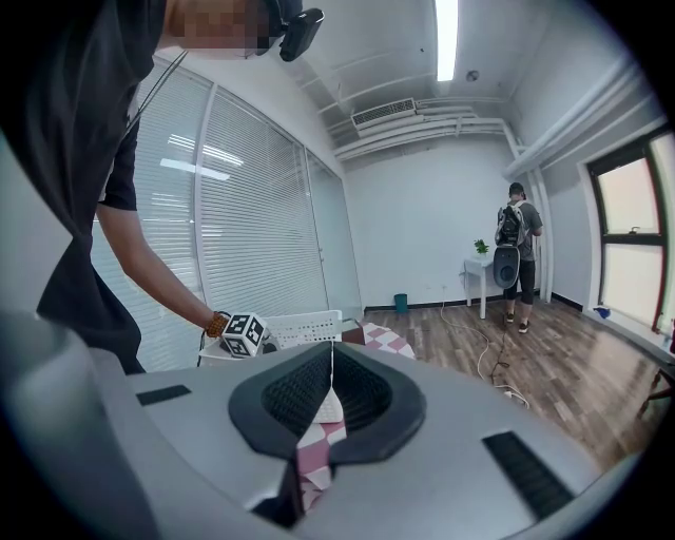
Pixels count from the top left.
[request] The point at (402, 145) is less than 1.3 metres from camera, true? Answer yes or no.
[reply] no
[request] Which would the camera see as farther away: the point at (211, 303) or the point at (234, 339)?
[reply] The point at (211, 303), it's more distant.
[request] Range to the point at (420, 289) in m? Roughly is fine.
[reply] The camera is 2.4 metres from the point at (420, 289).
